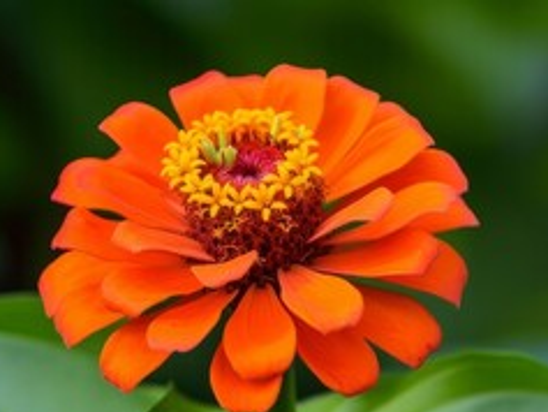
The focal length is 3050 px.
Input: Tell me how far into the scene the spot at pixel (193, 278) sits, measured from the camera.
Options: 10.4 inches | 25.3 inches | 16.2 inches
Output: 16.2 inches
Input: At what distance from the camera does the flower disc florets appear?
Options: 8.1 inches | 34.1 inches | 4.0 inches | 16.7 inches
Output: 16.7 inches
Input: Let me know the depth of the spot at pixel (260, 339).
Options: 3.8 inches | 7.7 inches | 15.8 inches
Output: 15.8 inches
